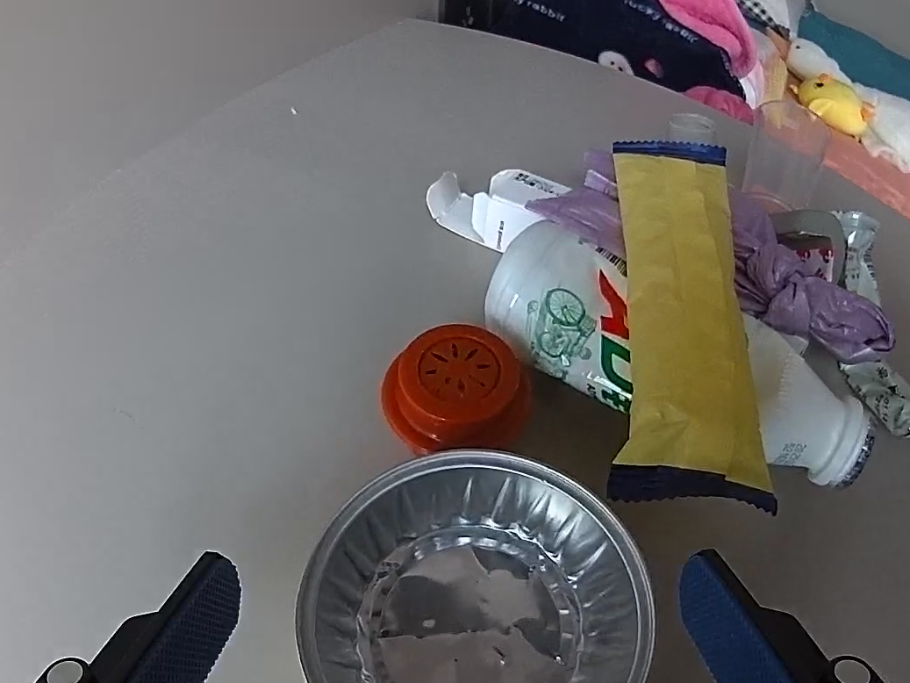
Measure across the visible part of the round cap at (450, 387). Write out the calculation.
Actual size ~ 4.1 cm
Edge pixels: (381, 393), (527, 381)
Size in the image = sqrt((527 - 381)**2 + (393 - 381)**2) = 146 px
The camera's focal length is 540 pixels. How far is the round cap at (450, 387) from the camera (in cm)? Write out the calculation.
Distance = focal length * actual size / size in the image = 540 * 4.1 / 146 = 15.2 cm
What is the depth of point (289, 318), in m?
0.200
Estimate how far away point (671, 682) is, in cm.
13.8
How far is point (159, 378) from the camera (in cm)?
18.3
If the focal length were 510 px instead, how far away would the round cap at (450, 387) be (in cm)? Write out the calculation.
Distance = focal length * actual size / size in the image = 510 * 4.1 / 146 = 14.3 cm
